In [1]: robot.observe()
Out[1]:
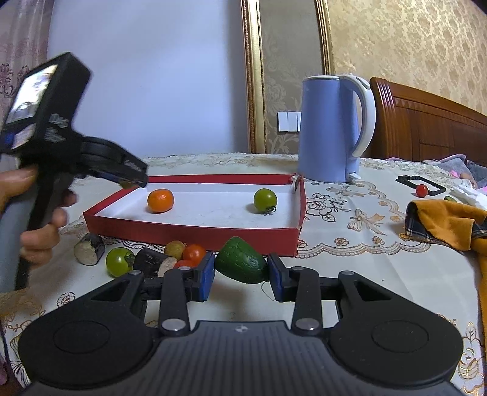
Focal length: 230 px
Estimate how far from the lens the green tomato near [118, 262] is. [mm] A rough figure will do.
204 millimetres
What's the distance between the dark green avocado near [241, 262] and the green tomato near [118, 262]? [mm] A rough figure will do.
149 millimetres
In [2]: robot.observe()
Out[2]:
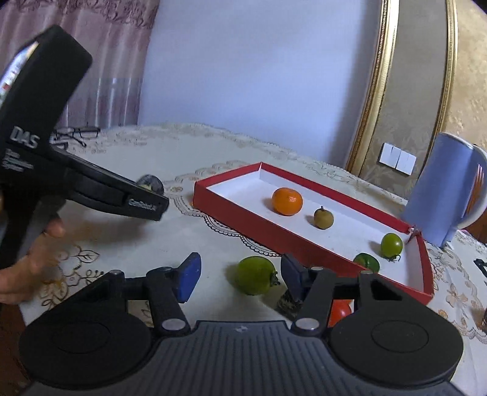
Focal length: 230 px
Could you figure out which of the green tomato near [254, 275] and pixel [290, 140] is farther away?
pixel [290, 140]
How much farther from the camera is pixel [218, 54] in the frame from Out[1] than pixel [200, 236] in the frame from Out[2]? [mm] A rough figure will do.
672 millimetres
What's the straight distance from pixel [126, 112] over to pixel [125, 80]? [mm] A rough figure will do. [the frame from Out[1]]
181 millimetres
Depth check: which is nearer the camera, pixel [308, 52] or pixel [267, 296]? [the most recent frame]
pixel [267, 296]
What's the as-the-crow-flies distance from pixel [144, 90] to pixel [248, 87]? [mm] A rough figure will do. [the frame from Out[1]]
530 millimetres
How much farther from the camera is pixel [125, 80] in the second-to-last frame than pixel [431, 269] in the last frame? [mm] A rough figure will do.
741 millimetres
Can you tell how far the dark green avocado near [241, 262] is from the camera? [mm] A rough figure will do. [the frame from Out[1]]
128 millimetres
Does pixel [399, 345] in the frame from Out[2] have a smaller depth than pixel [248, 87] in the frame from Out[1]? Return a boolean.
true
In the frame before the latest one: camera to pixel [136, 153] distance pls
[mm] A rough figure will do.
1085 millimetres
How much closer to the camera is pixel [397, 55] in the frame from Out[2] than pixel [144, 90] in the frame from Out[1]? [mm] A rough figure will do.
327 millimetres
